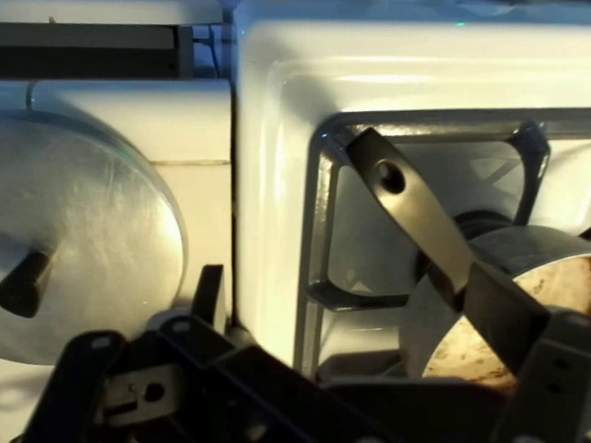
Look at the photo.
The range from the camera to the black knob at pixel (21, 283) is 210 millimeters.
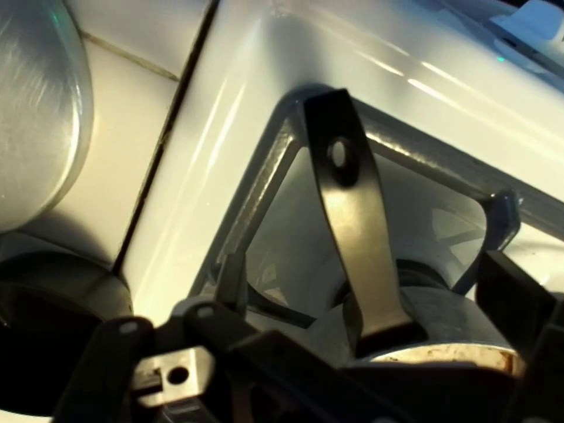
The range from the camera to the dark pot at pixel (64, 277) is 213 millimeters.
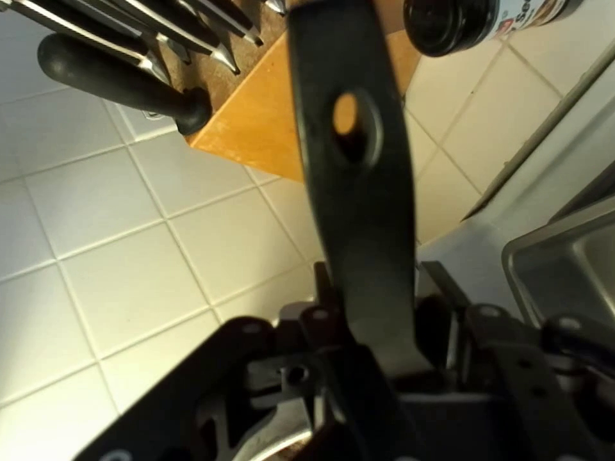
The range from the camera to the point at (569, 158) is 346 millimeters.
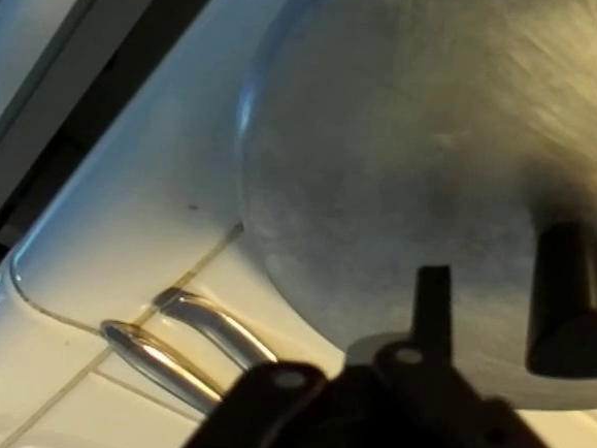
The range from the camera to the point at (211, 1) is 183 millimeters.
